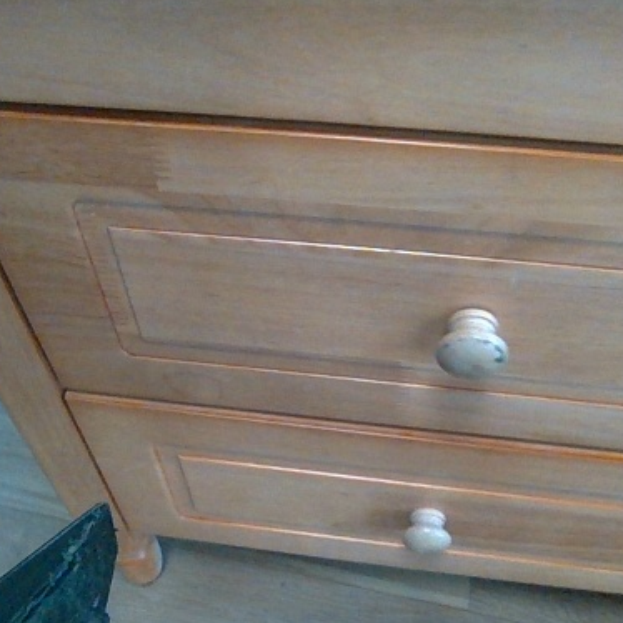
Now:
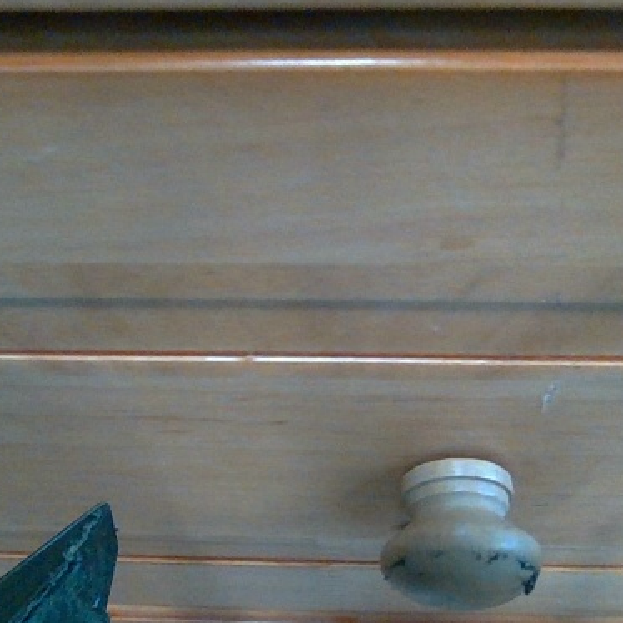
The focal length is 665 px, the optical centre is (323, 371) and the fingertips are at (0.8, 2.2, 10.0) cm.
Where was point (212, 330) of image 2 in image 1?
[380, 237]
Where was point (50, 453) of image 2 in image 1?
[289, 296]
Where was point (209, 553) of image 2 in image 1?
[344, 371]
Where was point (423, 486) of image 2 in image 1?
[457, 320]
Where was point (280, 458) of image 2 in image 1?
[395, 305]
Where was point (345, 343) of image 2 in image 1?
[437, 248]
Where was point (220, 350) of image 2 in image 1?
[381, 246]
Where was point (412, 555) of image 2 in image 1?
[450, 341]
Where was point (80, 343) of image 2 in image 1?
[325, 238]
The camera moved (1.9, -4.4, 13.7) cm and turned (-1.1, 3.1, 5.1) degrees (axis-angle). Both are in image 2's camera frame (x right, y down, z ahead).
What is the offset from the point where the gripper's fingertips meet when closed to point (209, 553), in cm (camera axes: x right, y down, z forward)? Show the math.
In image 1: (344, 371)
Lens distortion: small
With the camera's turn undone = (344, 371) rotated by (1.1, -3.1, -5.1) degrees = (307, 358)
Shift in y = 358 − 553 = -195 px
Pixels from centre = 358 − 371 = -13 px
Depth = (focal length × move down − pixels from centre × move ahead) / shift = (665 × (-4.4) − (-13) × 13.7) / (-195) = (-2926 − (-178.1)) / (-195) = -2747.9 / (-195) = 14.1 cm
Right of the camera = (x − centre x) × depth / focal length = (209 − 323) × 14.1 / 665 = -2.4 cm
Down from the camera = (y − centre y) × depth / focal length = (553 − 371) × 14.1 / 665 = 3.9 cm
Offset = (right, down, depth) − fingertips = (-2.4, 3.9, 14.1) − (0.8, 2.2, 10.0) = (-3.2, 1.7, 4.1) cm
Between the fingers? no
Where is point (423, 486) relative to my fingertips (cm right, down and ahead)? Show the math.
In image 1: (457, 320)
Lens distortion: small
With the camera's turn undone = (457, 320) rotated by (1.1, -3.1, -5.1) degrees = (415, 298)
Shift in y = 298 − 486 = -188 px
Pixels from centre = 298 − 371 = -73 px
Depth = (focal length × move down − pixels from centre × move ahead) / shift = (665 × (-4.4) − (-73) × 13.7) / (-188) = (-2926 − (-1000.1)) / (-188) = -1925.9 / (-188) = 10.2 cm
Right of the camera = (x − centre x) × depth / focal length = (423 − 323) × 10.2 / 665 = 1.5 cm
Down from the camera = (y − centre y) × depth / focal length = (486 − 371) × 10.2 / 665 = 1.8 cm
Offset = (right, down, depth) − fingertips = (1.5, 1.8, 10.2) − (0.8, 2.2, 10.0) = (0.7, -0.4, 0.2) cm
Between the fingers? yes
